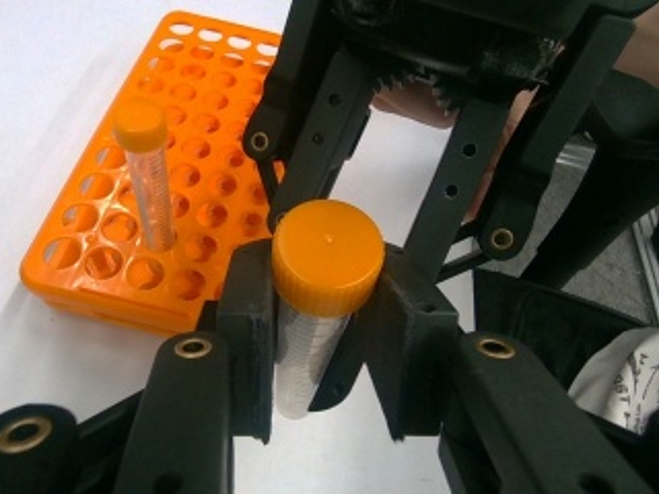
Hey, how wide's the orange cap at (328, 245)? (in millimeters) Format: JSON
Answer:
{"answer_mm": 21}
